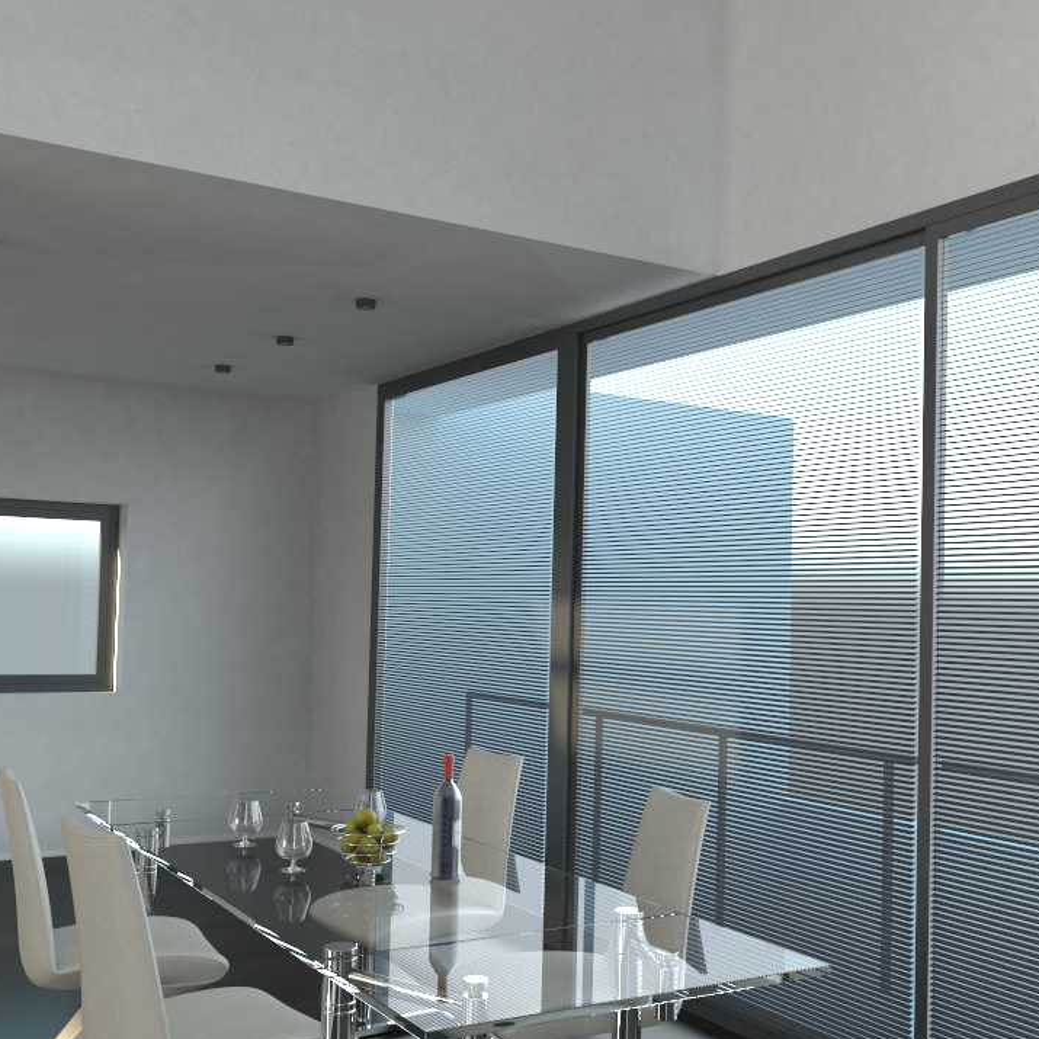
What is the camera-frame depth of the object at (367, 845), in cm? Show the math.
Edge pixels: (339, 829), (404, 829)
True size across the view ≈ 17.9 cm
Apparent size = 404 − 339 = 65 px
Focal length ≈ 1290 px
Depth = focal length × true size ÷ apparent size = 1290 × 17.9 ÷ 65 = 355.2 cm
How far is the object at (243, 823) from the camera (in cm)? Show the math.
Edge pixels: (245, 797), (245, 848)
True size across the view ≈ 15.2 cm
Apparent size = 848 − 797 = 51 px
Depth = focal length × true size ÷ apparent size = 1290 × 15.2 ÷ 51 = 384.5 cm
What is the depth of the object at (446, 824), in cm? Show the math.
Edge pixels: (447, 753), (446, 881)
True size across the view ≈ 34.1 cm
Apparent size = √((447 − 446)² + (881 − 753)²) = 128 px
Depth = focal length × true size ÷ apparent size = 1290 × 34.1 ÷ 128 = 343.7 cm
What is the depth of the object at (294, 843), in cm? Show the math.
Edge pixels: (294, 819), (294, 874)
True size across the view ≈ 15.0 cm
Apparent size = 874 − 819 = 55 px
Depth = focal length × true size ÷ apparent size = 1290 × 15.0 ÷ 55 = 351.8 cm
